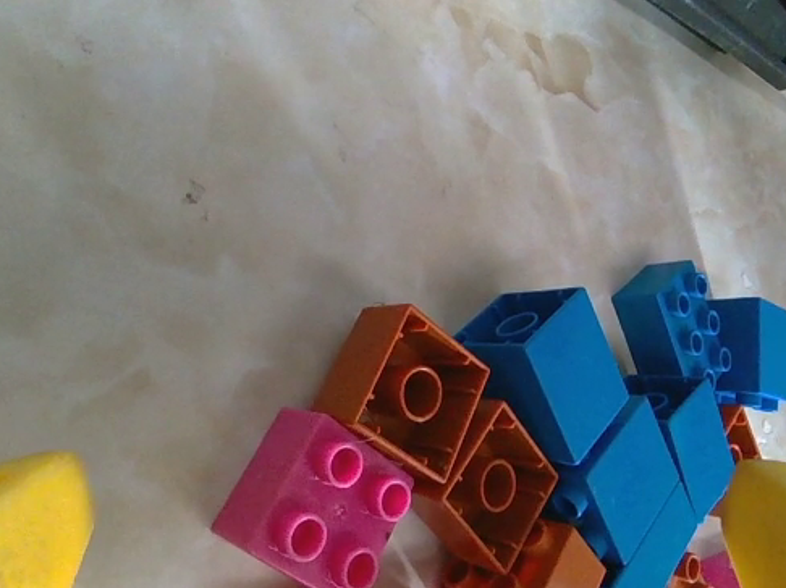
(1) Measure the width of the orange lego located at (403, 385) from the image. (Unit: centimeters) Reply in plain English.
Solution: I'd estimate 4 centimeters.
(2) What gripper opening do I need for the magenta brick located at (312, 509) (centimeters)? Reply in plain English.
Solution: 4 centimeters, roughly.
(3) The blue brick located at (544, 348) — how long is it (centimeters)? Reply in plain English.
Solution: I'd put the blue brick located at (544, 348) at 5 centimeters.
(4) From where this photo was taken, how far away is the magenta brick located at (312, 509) (centimeters)? Reply in plain English.
Solution: Depth: 13 centimeters.
